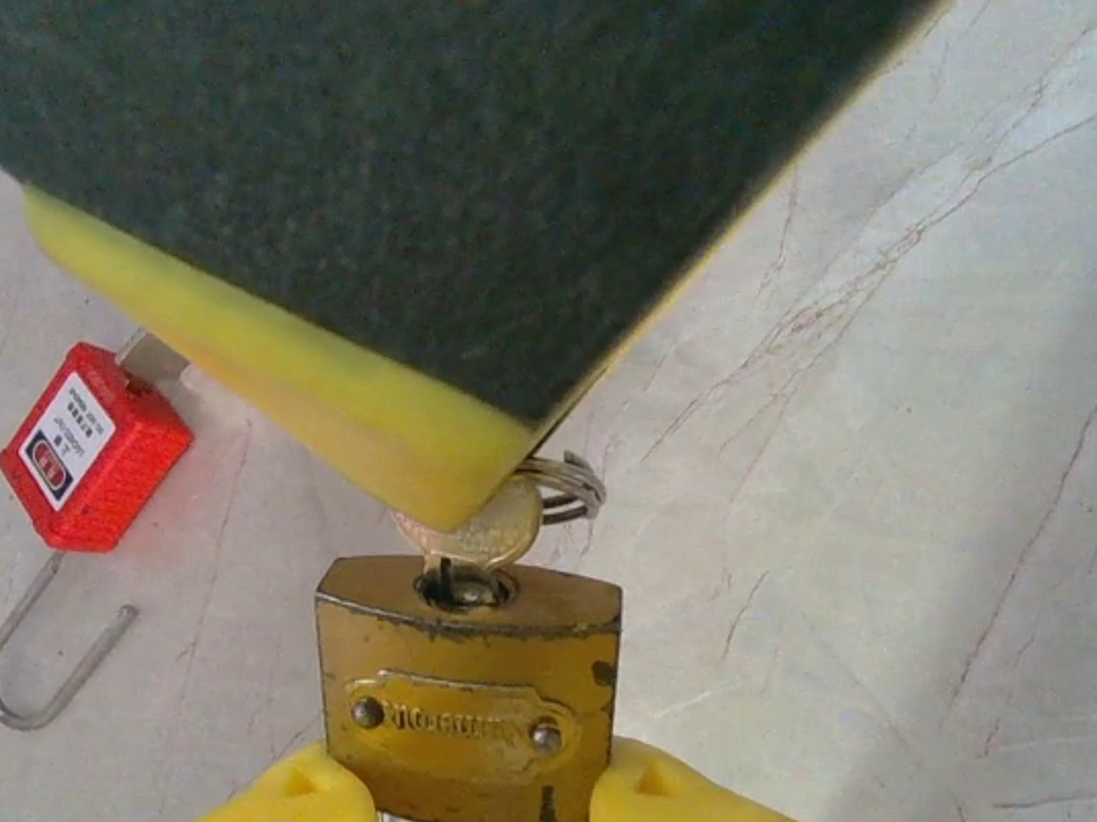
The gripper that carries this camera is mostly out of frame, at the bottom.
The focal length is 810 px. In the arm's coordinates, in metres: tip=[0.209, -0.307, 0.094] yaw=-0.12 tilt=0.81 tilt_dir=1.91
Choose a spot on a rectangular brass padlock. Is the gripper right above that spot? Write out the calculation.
Rectangular brass padlock: at (470, 716)
Spot straight below the gripper: (485, 799)
Gap right in the picture ≈ 0.007 m
Gap up in the picture ≈ 0.010 m
Picture right, in the arm's axes = (cos(yaw), sin(yaw)) = (cos(-0.12), sin(-0.12)) = (0.993, -0.120)
Picture up, in the arm's axes = (-sin(yaw), cos(yaw)) = (0.120, 0.993)
Move = gap right * picture right + gap up * picture up = 0.007 * (0.993, -0.120) + 0.010 * (0.120, 0.993) = (0.008, 0.009) m
Target = tip + move = (0.209, -0.307) + (0.008, 0.009) = (0.217, -0.298) m
Length of the move = sqrt(0.008^2 + 0.009^2) = 0.012 m
Lined up (within 0.02 m)? 0.012 < 0.02, so yes
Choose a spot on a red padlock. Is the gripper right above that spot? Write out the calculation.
Red padlock: at (101, 439)
Spot straight below the gripper: (485, 799)
Gap right in the picture ≈ -0.134 m
Gap up in the picture ≈ 0.078 m
Picture right, in the arm's axes = (cos(yaw), sin(yaw)) = (cos(-0.12), sin(-0.12)) = (0.993, -0.120)
Picture up, in the arm's axes = (-sin(yaw), cos(yaw)) = (0.120, 0.993)
Move = gap right * picture right + gap up * picture up = -0.134 * (0.993, -0.120) + 0.078 * (0.120, 0.993) = (-0.124, 0.094) m
Target = tip + move = (0.209, -0.307) + (-0.124, 0.094) = (0.085, -0.213) m
Length of the move = sqrt((-0.124)^2 + 0.094^2) = 0.156 m
Lined up (within 0.02 m)? 0.156 >= 0.02, so no
